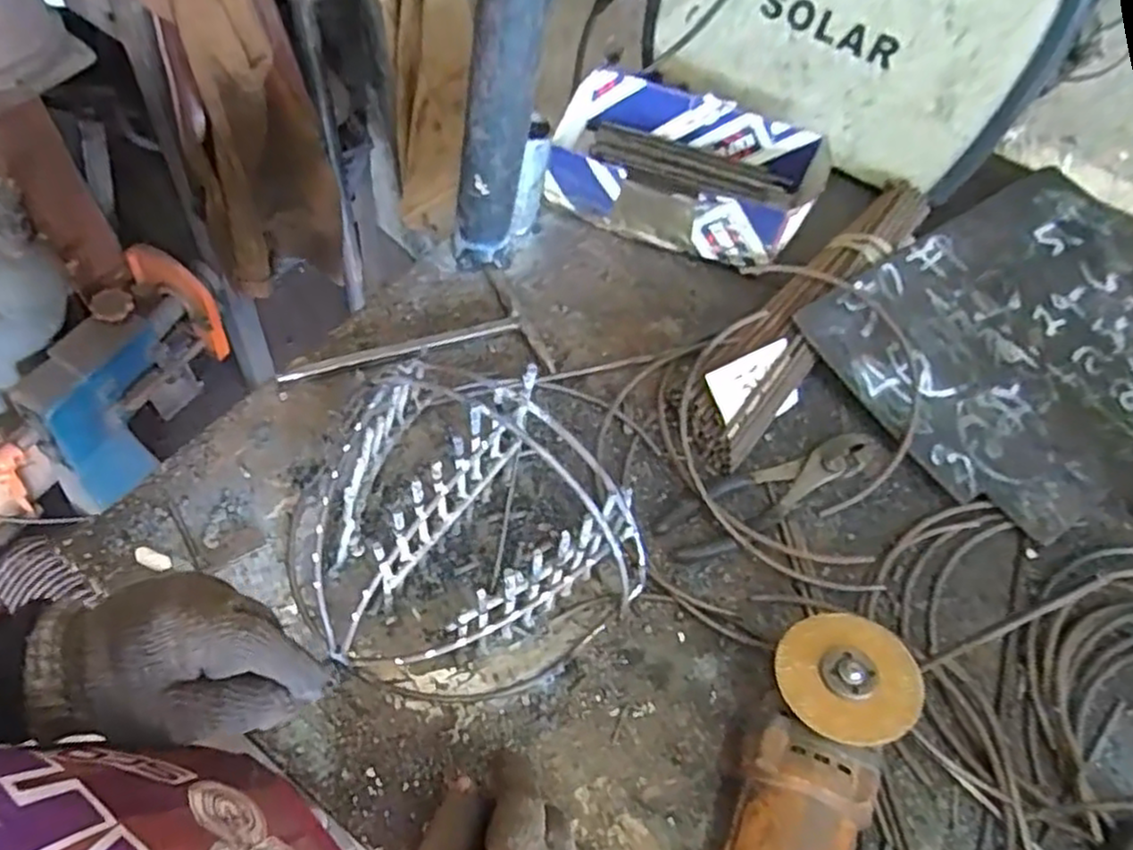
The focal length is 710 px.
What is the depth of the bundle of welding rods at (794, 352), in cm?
61.8
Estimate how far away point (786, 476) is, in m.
0.55
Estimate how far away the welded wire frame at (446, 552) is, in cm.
47.6
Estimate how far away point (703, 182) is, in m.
0.64
